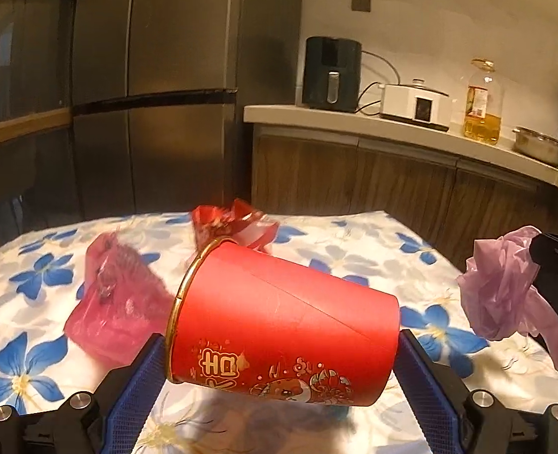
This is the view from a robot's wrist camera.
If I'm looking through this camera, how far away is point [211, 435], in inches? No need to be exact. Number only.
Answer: 6
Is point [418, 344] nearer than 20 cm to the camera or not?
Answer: yes
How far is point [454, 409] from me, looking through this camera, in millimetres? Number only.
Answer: 62
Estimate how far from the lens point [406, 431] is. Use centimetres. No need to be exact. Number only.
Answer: 16
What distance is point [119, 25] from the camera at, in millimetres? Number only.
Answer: 756
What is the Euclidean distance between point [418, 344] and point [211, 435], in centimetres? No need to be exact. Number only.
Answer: 14
